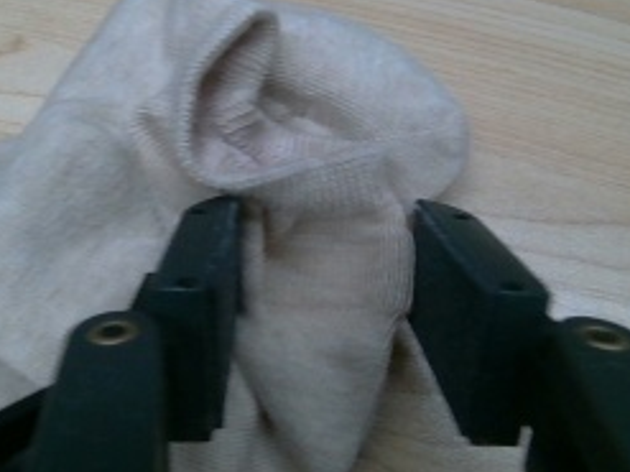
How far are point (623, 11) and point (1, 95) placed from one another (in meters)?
0.169

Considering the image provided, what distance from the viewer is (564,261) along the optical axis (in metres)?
0.124

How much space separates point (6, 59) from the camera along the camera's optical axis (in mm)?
145

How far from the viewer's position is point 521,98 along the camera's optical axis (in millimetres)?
142

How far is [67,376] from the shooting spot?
0.059 meters

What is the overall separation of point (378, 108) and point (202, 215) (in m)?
0.043

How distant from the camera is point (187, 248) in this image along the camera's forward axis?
8.1 centimetres

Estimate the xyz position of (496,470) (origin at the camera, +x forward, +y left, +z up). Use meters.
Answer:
(0.107, -0.034, -0.044)

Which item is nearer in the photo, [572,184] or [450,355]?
[450,355]

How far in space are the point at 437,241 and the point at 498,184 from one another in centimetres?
5.2

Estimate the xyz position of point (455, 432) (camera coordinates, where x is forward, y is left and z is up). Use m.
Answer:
(0.110, -0.027, -0.038)

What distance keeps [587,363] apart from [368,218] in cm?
4.4

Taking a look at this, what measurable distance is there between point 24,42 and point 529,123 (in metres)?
0.136

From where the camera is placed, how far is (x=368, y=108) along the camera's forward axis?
0.112 meters

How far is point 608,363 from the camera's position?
6.5cm

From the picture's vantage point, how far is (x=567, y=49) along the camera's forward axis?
0.148 meters

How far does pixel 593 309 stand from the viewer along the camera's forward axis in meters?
0.120

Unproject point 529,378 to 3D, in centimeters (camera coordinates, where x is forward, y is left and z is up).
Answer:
(7.4, -2.7, -1.8)

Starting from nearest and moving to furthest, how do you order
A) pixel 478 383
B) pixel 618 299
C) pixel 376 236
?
pixel 478 383 → pixel 376 236 → pixel 618 299

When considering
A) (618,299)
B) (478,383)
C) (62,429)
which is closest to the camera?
(62,429)

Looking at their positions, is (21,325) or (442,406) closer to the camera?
(21,325)

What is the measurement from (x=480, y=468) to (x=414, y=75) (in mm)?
79

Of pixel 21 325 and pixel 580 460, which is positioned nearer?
pixel 580 460
